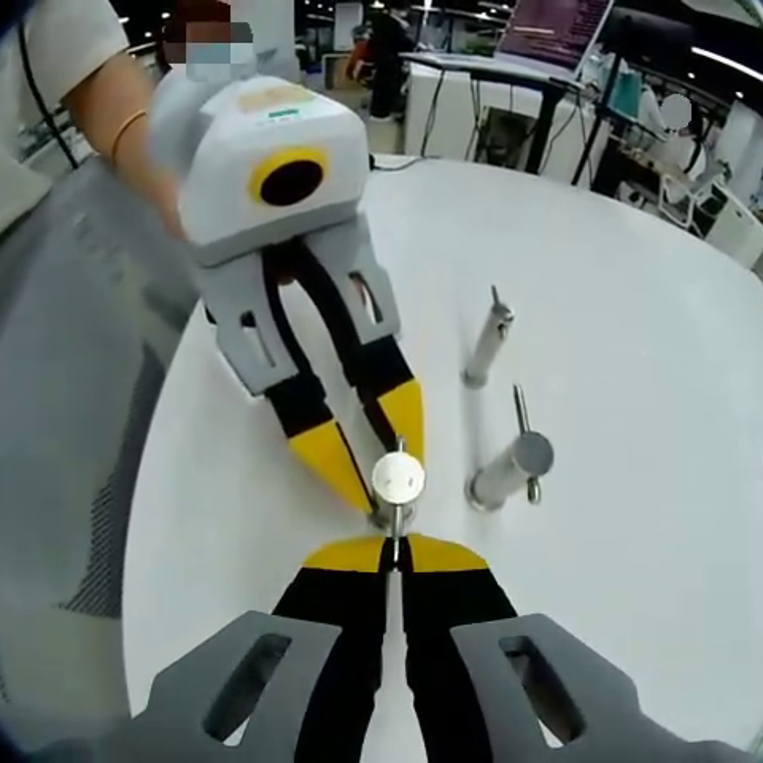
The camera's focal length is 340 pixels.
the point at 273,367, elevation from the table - 2.8 inches
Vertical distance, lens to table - 7.1 inches
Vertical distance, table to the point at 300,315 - 0.0 inches
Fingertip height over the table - 1.7 inches
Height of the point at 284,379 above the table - 2.7 inches
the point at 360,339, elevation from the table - 2.6 inches
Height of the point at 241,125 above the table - 6.2 inches
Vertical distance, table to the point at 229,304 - 3.5 inches
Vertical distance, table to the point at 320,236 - 3.7 inches
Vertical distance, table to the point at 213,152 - 6.0 inches
